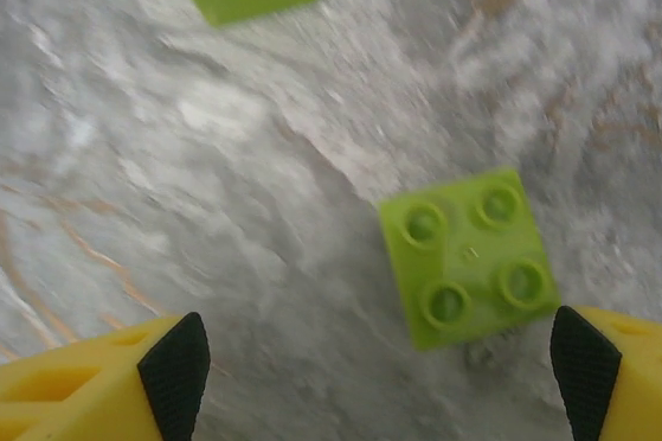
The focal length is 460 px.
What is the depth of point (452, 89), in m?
0.13
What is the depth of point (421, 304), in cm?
9.4
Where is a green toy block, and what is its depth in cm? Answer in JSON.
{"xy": [462, 240], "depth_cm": 9.7}
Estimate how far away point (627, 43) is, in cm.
13.0
